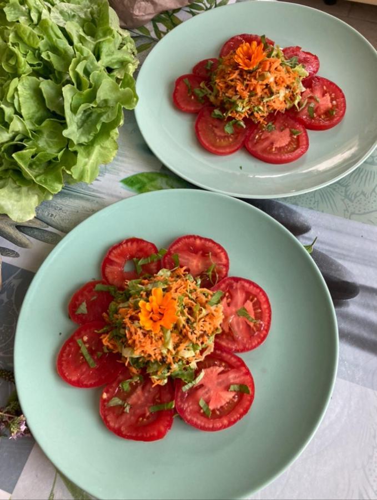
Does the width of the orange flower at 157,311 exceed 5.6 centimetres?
No.
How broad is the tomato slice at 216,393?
6.8 centimetres.
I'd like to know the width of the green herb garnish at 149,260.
0.6 centimetres.
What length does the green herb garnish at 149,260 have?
3.2 centimetres.
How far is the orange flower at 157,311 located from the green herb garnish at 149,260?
8.3 centimetres.
